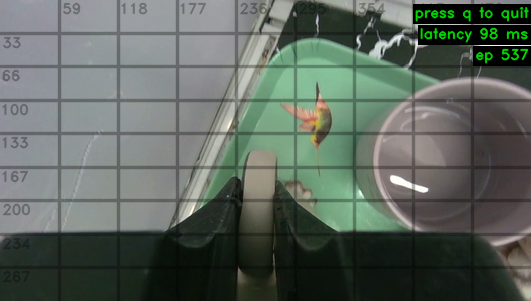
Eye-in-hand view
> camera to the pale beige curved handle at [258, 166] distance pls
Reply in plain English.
The distance from the camera to the pale beige curved handle at [258, 166] is 5.1 in.
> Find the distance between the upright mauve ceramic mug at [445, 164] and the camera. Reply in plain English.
Seen from the camera, the upright mauve ceramic mug at [445, 164] lies at a depth of 8.4 in.
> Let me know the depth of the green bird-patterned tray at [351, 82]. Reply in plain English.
The depth at the green bird-patterned tray at [351, 82] is 9.5 in.
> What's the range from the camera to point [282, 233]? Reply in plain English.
The depth at point [282, 233] is 3.0 in.
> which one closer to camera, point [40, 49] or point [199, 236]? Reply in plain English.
In the comparison between point [40, 49] and point [199, 236], the closer to the camera is point [199, 236].
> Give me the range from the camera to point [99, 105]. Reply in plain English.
Point [99, 105] has a depth from the camera of 7.0 in.
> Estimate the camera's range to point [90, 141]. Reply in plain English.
The distance between the lens and point [90, 141] is 7.2 in.
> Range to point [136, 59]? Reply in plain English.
The depth of point [136, 59] is 7.5 in.
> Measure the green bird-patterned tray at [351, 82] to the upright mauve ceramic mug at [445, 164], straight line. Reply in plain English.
Straight-line distance, the green bird-patterned tray at [351, 82] to the upright mauve ceramic mug at [445, 164]: 4.0 in.
